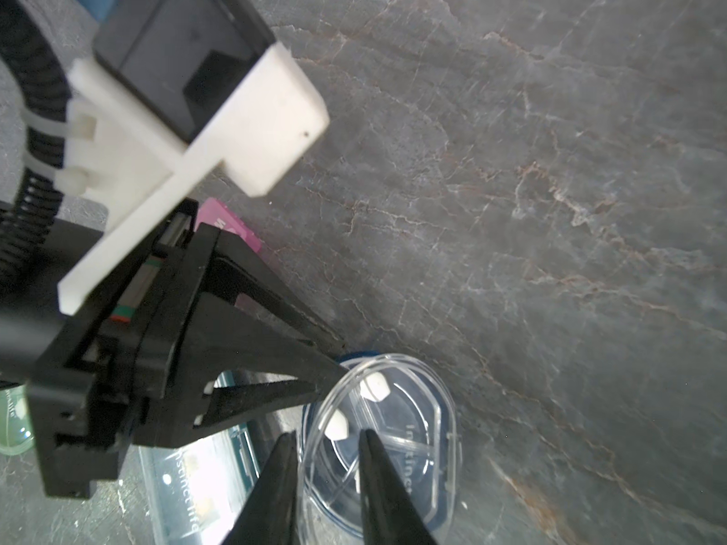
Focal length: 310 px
Comparing point (x=634, y=225) with point (x=200, y=373), the object at greater depth is point (x=634, y=225).
The distance from the camera to point (x=99, y=150) is 76 mm.
As the crow flies, point (x=70, y=475) to point (x=357, y=267) is 139 mm.
The camera depth at point (x=669, y=145) is 157 mm.
